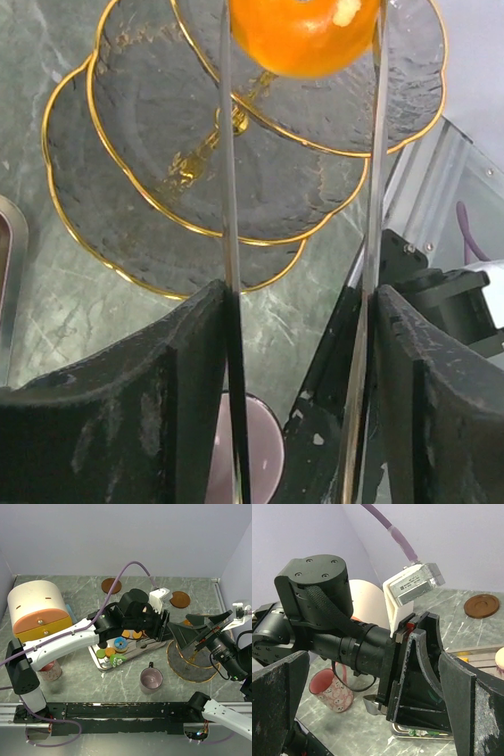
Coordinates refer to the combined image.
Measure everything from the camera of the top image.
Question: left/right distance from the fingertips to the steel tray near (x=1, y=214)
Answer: left by 22.9 centimeters

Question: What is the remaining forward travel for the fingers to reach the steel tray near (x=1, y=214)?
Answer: about 15.2 centimeters

